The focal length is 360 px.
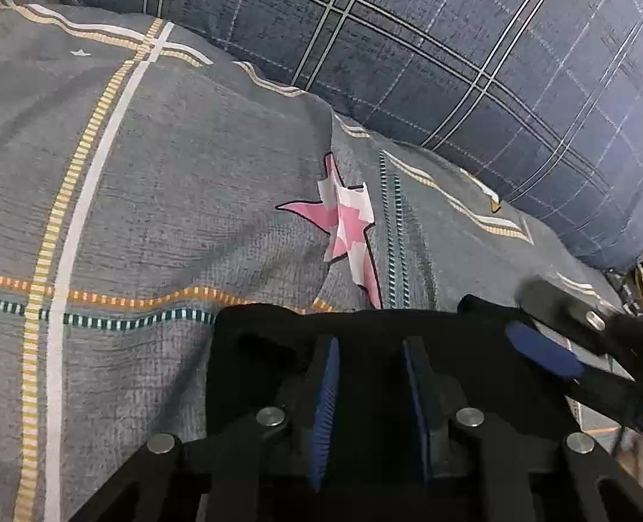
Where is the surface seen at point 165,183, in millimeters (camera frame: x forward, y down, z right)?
(162, -36, -75)

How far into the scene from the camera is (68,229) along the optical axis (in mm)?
127

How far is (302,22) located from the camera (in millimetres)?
242

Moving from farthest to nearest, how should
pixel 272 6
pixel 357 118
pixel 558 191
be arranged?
pixel 558 191 → pixel 357 118 → pixel 272 6

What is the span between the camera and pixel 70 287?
0.12 metres

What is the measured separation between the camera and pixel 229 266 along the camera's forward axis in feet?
0.52

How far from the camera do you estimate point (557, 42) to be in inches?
10.50

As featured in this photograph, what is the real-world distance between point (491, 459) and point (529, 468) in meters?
0.01

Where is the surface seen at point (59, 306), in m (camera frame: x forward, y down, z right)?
(0.112, 0.017, -0.100)

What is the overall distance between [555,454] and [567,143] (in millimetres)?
426

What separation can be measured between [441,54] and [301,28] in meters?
0.12

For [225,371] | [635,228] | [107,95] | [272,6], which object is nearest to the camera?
[225,371]

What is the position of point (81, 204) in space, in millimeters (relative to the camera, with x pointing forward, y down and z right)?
(134, -24, -106)

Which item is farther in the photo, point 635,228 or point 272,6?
point 635,228

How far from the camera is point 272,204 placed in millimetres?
187

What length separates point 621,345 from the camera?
113 millimetres

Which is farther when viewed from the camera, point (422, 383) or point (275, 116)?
point (275, 116)

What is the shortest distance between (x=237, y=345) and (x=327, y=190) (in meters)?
0.11

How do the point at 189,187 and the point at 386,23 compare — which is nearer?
the point at 189,187

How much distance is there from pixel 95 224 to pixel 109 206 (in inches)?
0.44

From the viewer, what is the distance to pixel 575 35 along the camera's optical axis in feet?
0.85

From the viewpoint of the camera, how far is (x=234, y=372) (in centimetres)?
12.7

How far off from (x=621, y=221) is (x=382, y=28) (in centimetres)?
52.5
